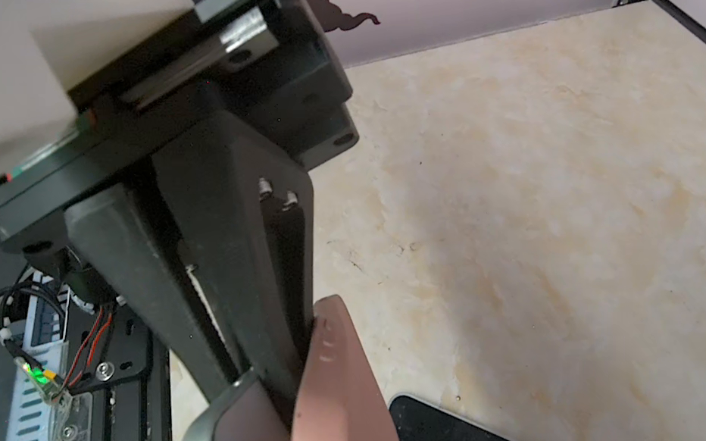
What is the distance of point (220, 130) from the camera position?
0.120 meters

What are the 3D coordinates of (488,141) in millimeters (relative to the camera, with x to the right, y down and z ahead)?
(152, -86, 591)

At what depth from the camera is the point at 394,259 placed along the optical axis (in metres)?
0.497

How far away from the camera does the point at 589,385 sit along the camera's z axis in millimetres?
420

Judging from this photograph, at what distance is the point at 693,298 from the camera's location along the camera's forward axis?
46.3cm

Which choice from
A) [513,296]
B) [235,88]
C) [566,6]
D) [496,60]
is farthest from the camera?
[566,6]

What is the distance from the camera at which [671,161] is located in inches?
22.14

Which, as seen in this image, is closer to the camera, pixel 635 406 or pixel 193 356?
pixel 193 356

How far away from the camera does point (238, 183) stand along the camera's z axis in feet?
0.396

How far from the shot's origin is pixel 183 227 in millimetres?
123

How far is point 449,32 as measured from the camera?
77.5 centimetres

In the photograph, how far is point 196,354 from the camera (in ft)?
0.416

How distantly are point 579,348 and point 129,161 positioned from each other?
1.356ft

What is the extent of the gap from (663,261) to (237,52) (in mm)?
483

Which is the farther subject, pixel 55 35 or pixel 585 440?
pixel 585 440

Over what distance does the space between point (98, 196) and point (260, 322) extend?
49mm

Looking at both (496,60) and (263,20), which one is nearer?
(263,20)

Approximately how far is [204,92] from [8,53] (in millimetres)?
56

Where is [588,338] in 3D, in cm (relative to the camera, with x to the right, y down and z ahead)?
(19.5, 9.2, 44.3)

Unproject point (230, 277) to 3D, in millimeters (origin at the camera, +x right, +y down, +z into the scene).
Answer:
(-30, 13, 123)

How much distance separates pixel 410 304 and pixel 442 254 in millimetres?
62

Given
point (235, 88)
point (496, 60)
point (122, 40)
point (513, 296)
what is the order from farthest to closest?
point (496, 60) > point (513, 296) > point (235, 88) > point (122, 40)

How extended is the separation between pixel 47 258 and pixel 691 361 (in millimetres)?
470
